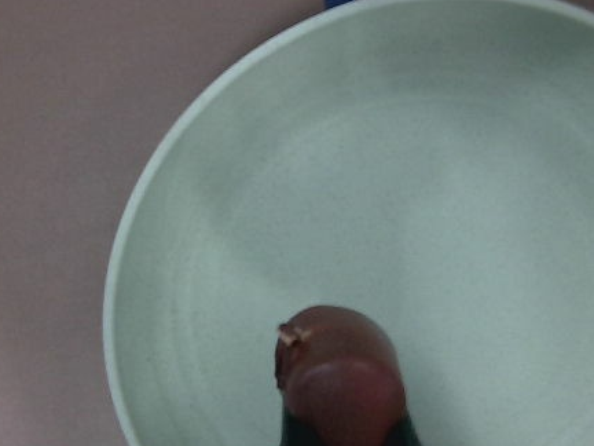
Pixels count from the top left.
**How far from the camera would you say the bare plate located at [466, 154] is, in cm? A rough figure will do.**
20 cm

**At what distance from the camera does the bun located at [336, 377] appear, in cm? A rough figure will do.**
14 cm

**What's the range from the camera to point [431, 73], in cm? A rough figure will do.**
19 cm

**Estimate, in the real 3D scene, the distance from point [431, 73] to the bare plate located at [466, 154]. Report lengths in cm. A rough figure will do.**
3 cm

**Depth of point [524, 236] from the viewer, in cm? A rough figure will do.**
21 cm

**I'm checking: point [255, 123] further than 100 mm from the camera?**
yes

